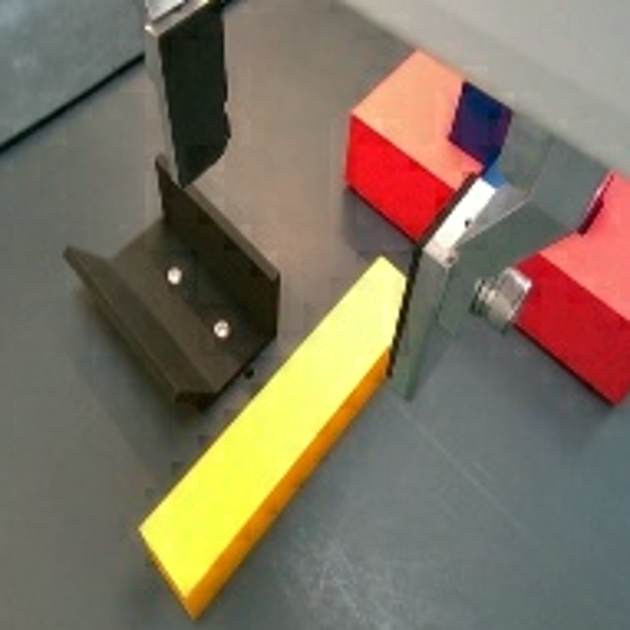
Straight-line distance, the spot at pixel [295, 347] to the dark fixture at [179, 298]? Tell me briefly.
Going straight from the spot at pixel [295, 347] to the dark fixture at [179, 298] covers 0.086 metres.
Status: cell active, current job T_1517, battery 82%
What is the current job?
T_1517
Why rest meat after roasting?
Resting lets the juices settle so that less runs out when the meat is cut.
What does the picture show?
A robot gripper is over a dark grey surface with a long yellow block, a black angled metal fixture and a red object with a blue part near it.
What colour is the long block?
Yellow.
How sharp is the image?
It is rather soft and low in resolution, with visible compression artefacts.
